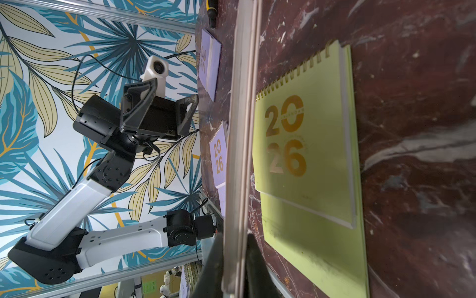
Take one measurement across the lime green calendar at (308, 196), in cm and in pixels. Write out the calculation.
Physical size ~ 21.2 cm
Opposite edges: (298, 66), (315, 283)
Size in the image = sqrt((315 - 298)**2 + (283 - 66)**2) = 218 px
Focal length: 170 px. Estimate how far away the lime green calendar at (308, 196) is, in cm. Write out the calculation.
Distance from the camera = focal length * physical size / size in the image = 170 * 21.2 / 218 = 16.5 cm
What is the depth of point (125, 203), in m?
0.718
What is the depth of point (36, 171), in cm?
61.1
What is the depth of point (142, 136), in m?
0.305
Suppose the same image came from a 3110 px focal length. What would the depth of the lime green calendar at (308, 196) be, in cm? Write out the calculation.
Distance from the camera = focal length * physical size / size in the image = 3110 * 21.2 / 218 = 302.4 cm
